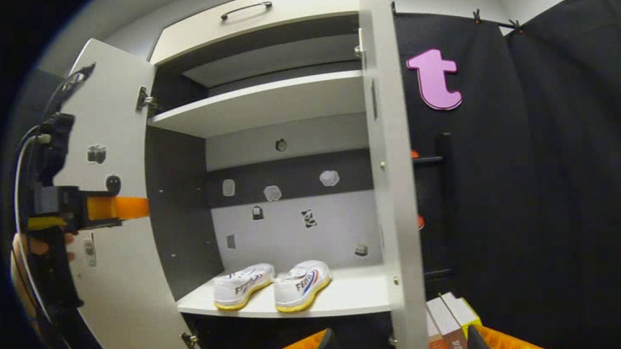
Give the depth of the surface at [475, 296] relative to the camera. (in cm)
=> 72.3 cm
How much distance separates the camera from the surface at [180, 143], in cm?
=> 66.5 cm
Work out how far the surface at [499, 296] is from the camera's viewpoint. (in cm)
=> 69.1 cm
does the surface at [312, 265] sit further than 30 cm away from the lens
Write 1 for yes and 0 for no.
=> 1
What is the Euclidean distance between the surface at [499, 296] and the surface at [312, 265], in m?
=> 0.718 m
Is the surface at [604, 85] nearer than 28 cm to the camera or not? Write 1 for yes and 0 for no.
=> 0
